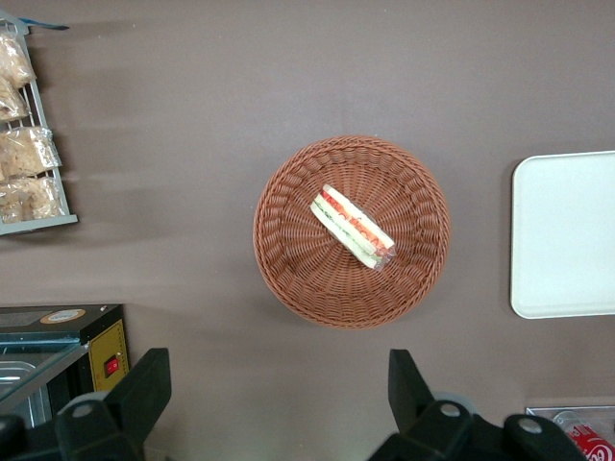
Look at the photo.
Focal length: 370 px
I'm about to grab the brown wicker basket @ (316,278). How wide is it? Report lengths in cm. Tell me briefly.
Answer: About 28.9 centimetres.
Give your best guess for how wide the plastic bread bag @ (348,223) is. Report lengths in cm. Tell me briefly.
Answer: It's about 5.1 centimetres across.
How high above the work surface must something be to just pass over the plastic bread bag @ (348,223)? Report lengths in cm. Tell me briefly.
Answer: Its top is 12.8 centimetres up.
